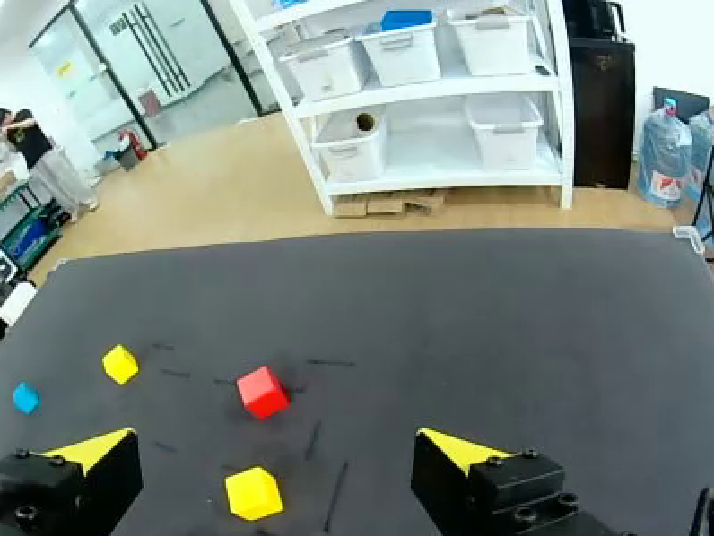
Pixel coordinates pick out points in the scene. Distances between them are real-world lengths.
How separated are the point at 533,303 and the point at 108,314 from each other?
0.57 m

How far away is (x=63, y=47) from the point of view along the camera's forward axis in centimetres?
295.6

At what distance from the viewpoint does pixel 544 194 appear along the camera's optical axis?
1546 mm

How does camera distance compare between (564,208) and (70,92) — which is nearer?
(564,208)

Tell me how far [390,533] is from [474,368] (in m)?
0.15

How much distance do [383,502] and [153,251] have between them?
0.55 meters

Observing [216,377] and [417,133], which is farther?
[417,133]

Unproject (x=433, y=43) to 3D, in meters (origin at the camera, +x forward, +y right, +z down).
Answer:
(1.172, 0.304, -0.800)

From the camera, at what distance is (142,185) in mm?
3225

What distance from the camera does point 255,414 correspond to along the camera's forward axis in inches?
11.85

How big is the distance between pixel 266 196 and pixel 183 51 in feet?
7.47

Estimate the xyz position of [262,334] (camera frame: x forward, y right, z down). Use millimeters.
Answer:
(383, -98, 69)

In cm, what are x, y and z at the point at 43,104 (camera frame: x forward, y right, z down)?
(322.2, -375.1, -222.7)

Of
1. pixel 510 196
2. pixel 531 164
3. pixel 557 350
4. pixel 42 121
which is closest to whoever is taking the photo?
pixel 557 350

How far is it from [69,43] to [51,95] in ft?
2.55

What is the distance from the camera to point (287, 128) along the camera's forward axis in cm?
302.6

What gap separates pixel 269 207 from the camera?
211.3cm

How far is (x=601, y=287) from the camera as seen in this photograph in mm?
314

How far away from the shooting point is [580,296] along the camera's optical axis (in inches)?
12.40

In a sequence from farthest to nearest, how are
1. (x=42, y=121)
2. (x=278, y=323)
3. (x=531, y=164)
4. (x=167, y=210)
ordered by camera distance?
(x=42, y=121) > (x=167, y=210) > (x=531, y=164) > (x=278, y=323)

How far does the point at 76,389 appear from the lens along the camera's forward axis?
39.0cm

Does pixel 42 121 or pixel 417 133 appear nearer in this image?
pixel 417 133

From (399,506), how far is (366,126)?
1.54 m
